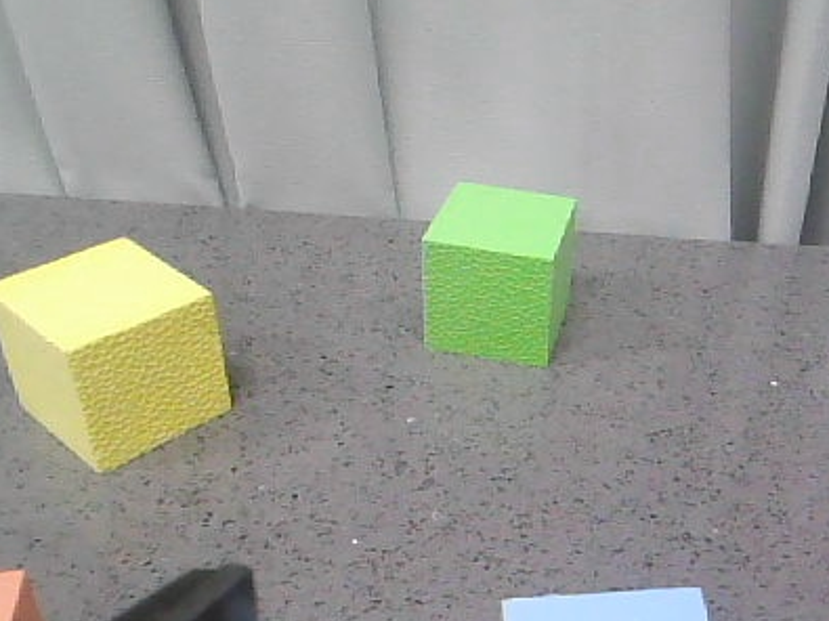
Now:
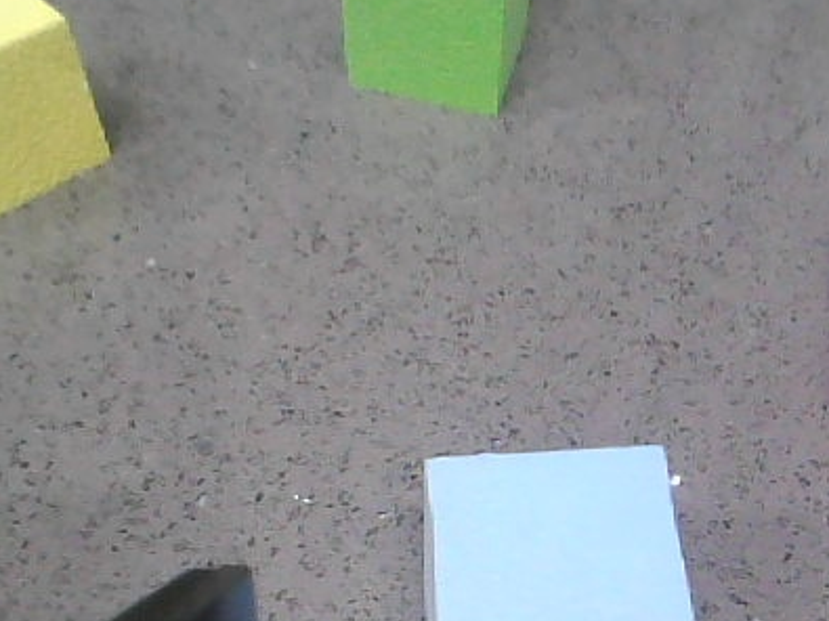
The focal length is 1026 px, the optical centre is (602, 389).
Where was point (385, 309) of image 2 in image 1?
[456, 518]
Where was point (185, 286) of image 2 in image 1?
[291, 504]
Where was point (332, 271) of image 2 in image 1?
[412, 489]
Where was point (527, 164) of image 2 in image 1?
[574, 402]
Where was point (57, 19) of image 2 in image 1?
[204, 294]
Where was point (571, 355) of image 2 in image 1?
[618, 549]
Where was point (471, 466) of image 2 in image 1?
[538, 604]
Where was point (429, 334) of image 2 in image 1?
[494, 536]
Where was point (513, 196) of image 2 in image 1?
[562, 426]
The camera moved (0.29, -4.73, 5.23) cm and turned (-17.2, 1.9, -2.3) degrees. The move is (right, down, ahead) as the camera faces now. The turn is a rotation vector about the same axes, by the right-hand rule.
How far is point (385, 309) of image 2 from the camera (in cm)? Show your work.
Same point in image 1: (456, 518)
Lens distortion: small
With the camera's turn undone = (456, 518) rotated by (17.2, -1.9, 2.3) degrees = (421, 201)
Parallax in y = 201 - 309 = -108 px
Pixels from centre = 201 - 389 = -188 px
Depth = (focal length × move down - pixels from centre × move ahead) / parallax = (1026 × (-4.73) - (-188) × 5.23) / (-108) = (-4852.98 - (-983.24)) / (-108) = -3869.74 / (-108) = 35.8 cm
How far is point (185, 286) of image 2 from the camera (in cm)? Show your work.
Same point in image 1: (291, 504)
Lens distortion: small
With the camera's turn undone = (291, 504) rotated by (17.2, -1.9, 2.3) degrees = (251, 179)
Parallax in y = 179 - 286 = -107 px
Pixels from centre = 179 - 389 = -210 px
Depth = (focal length × move down - pixels from centre × move ahead) / parallax = (1026 × (-4.73) - (-210) × 5.23) / (-107) = (-4852.98 - (-1098.3)) / (-107) = -3754.68 / (-107) = 35.1 cm
